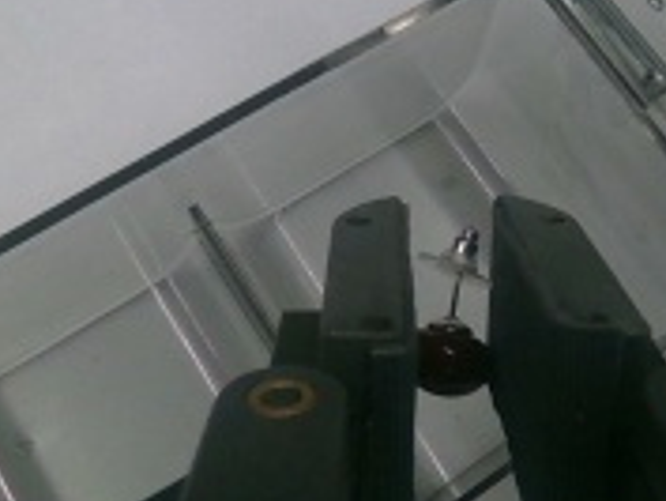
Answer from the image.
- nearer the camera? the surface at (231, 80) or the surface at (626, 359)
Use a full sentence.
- Of the surface at (231, 80) and the surface at (626, 359), nearest the camera position is the surface at (626, 359).
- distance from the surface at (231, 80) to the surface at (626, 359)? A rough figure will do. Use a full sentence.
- The distance from the surface at (231, 80) to the surface at (626, 359) is 112mm.
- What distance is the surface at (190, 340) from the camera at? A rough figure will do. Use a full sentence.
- From where the picture was taken, the surface at (190, 340) is about 149mm away.
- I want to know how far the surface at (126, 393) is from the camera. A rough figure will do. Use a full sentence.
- The camera is separated from the surface at (126, 393) by 146mm.
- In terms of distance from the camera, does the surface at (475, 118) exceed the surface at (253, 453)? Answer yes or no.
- Yes
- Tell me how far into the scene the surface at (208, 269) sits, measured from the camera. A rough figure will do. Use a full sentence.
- The z-distance from the camera to the surface at (208, 269) is 152mm.
